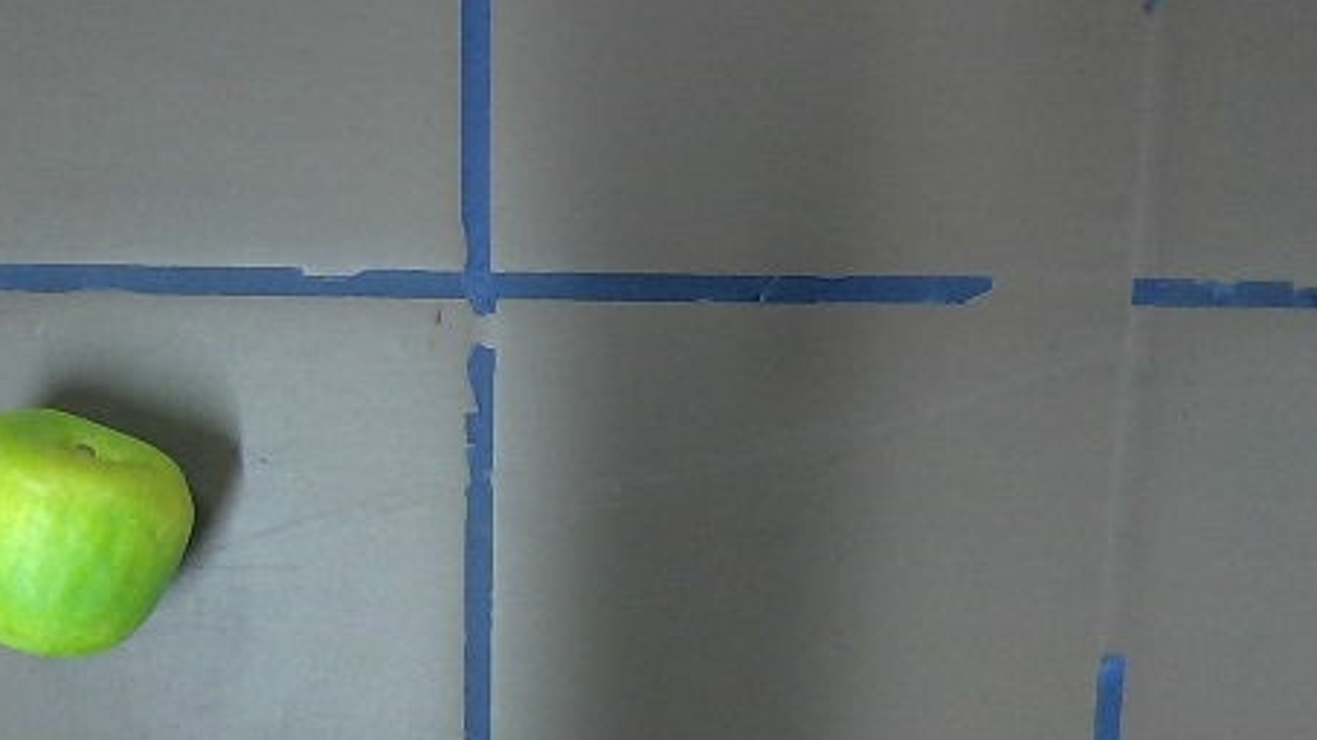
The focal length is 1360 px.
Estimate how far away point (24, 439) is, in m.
0.446
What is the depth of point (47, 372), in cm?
49.1
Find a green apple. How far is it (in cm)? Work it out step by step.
Position in the image: (62, 515)
Edges: (12, 648), (95, 425)
Size in pixels = √((95 - 12)² + (648 - 425)²) = 238 px
Real size ≈ 7.8 cm
Depth = focal length × real size / size in pixels = 1360 × 7.8 / 238 = 44.6 cm
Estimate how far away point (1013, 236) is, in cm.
48.8
